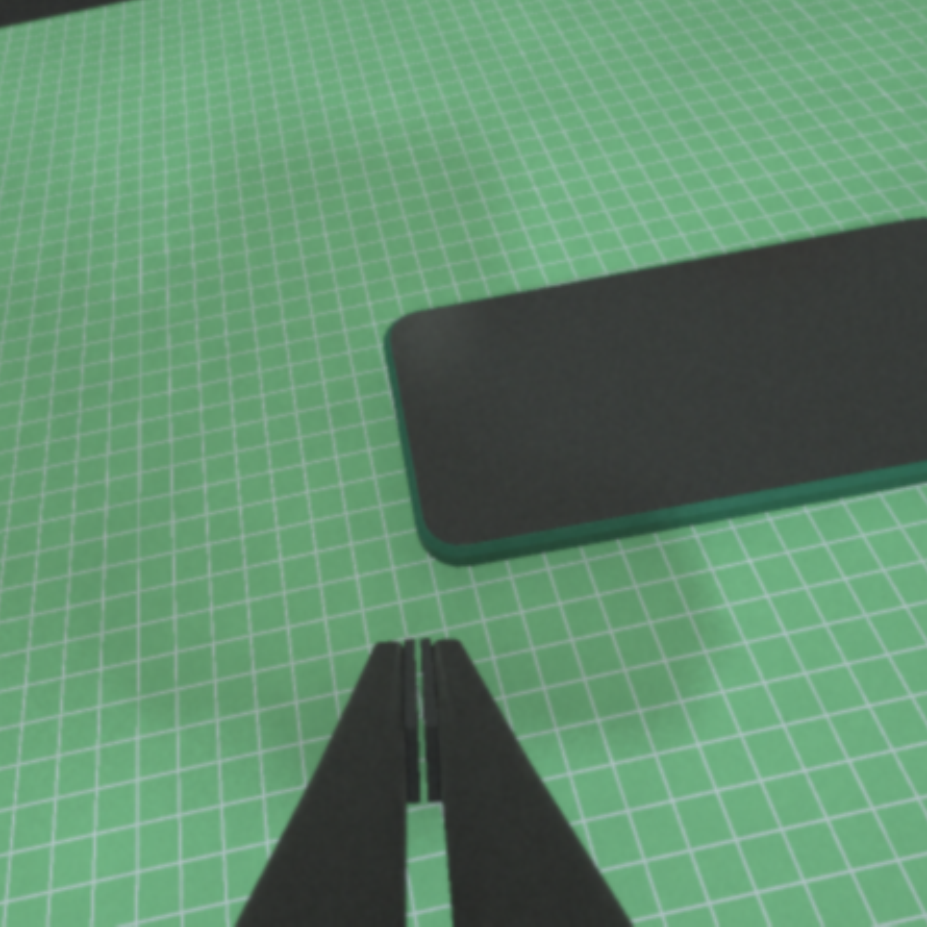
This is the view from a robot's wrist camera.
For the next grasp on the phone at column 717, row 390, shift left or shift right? right
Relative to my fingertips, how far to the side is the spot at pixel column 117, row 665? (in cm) 6.5 cm left
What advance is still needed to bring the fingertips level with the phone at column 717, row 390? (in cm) about 3.2 cm
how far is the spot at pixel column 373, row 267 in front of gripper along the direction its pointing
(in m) about 0.084 m
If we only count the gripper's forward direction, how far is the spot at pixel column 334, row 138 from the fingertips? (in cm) about 12.7 cm
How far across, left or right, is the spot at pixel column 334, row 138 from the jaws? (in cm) 2.7 cm left
